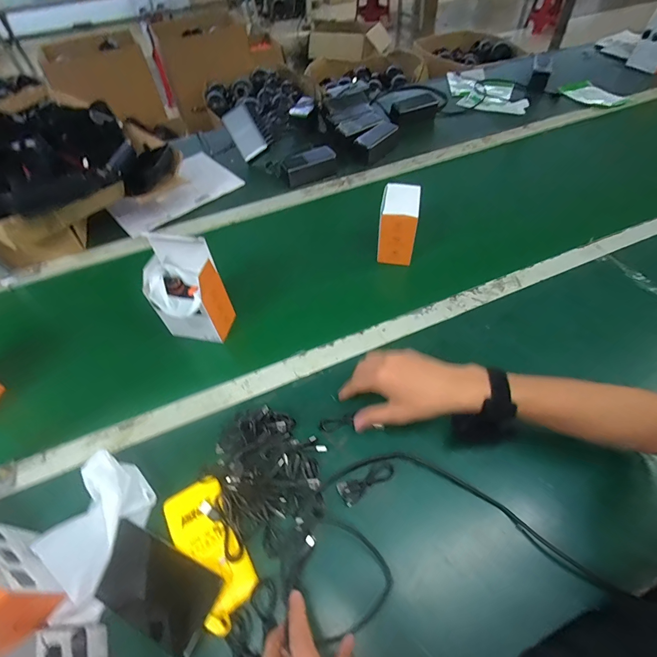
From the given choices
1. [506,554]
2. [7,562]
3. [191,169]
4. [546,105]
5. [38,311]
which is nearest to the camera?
[7,562]

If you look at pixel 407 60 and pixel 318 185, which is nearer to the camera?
pixel 318 185

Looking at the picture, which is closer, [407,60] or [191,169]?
[191,169]

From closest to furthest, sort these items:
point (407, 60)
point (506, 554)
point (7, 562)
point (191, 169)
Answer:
point (7, 562) → point (506, 554) → point (191, 169) → point (407, 60)

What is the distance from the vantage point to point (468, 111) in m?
1.085

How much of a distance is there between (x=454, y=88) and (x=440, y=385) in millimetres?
1182

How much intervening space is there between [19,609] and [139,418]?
230 mm

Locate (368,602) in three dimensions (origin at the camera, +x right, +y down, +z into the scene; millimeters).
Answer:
(43, 296, 388)

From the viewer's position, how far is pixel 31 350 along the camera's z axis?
77.3 centimetres

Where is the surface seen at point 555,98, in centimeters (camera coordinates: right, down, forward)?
(69.8, -70.7, 110.8)

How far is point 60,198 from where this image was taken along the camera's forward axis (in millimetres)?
715

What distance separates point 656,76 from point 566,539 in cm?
153.3

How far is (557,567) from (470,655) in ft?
0.438

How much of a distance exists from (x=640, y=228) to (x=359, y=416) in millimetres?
715

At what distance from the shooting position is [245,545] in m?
0.416

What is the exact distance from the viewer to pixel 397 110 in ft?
3.333

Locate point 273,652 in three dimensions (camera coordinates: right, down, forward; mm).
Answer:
(-49, 287, 319)

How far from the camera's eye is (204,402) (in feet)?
1.756

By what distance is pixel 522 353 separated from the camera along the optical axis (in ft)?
1.886

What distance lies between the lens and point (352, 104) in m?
1.002

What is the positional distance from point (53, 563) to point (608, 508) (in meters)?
0.615

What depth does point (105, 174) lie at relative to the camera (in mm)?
693

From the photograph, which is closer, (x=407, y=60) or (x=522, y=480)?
(x=522, y=480)
